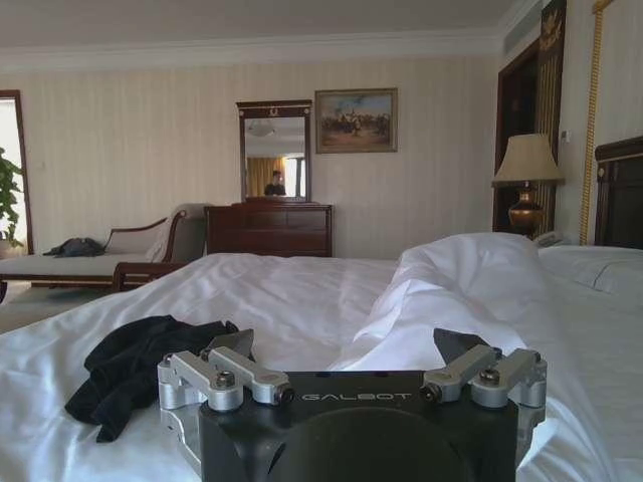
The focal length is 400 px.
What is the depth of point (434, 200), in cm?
385.3
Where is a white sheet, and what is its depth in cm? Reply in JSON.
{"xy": [306, 305], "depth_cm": 108.7}
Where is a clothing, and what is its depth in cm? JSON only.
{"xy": [122, 386], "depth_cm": 54.9}
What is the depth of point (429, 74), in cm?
373.6
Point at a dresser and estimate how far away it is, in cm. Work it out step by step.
Position in the image: (286, 230)
Edge pixels: (207, 229), (332, 229)
Size in the image = 332 − 207 = 125 px
Physical size ≈ 112.4 cm
Distance from the camera = focal length × physical size ÷ size in the image = 400 × 112.4 ÷ 125 = 359.7 cm
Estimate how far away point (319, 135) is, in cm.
386.0
